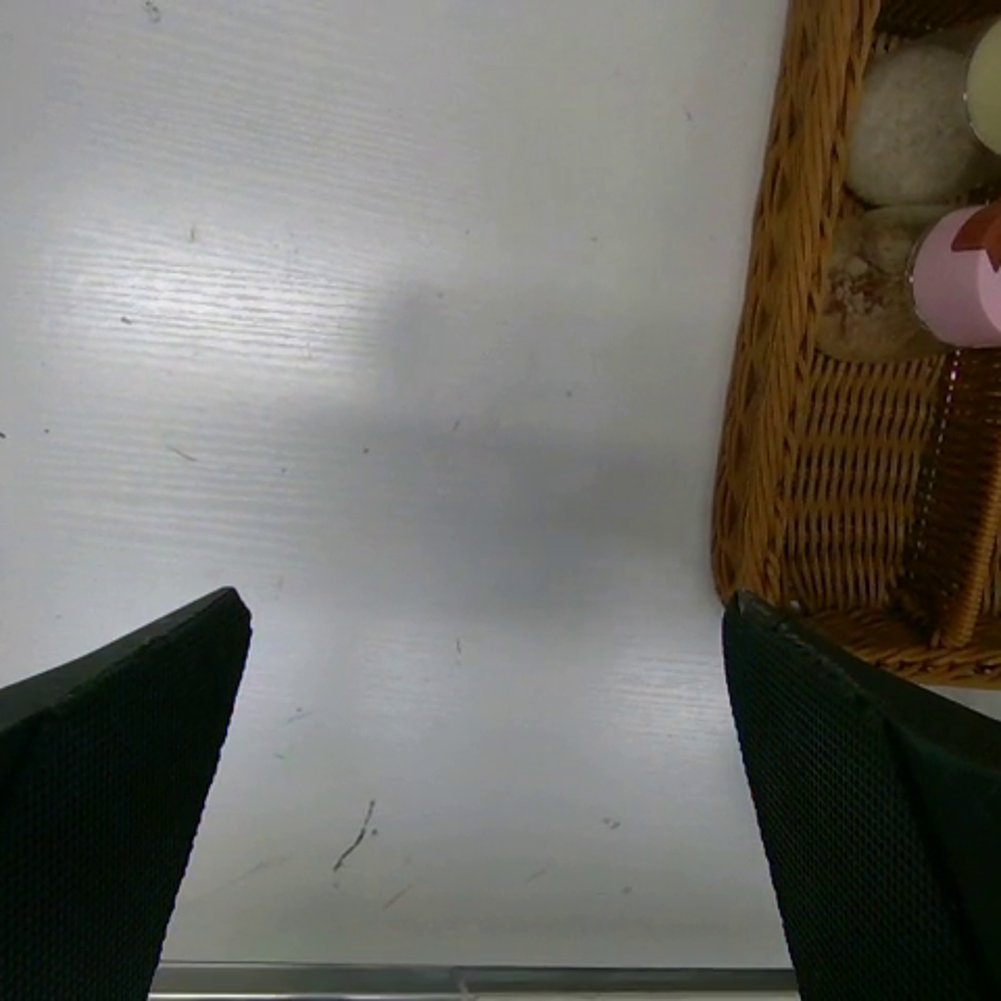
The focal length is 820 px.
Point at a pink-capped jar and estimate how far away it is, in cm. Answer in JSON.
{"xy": [926, 280], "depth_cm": 27.3}
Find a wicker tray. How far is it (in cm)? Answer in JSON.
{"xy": [964, 511], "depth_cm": 34.8}
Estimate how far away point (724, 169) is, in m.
0.35
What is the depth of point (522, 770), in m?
0.39
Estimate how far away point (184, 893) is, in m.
0.38
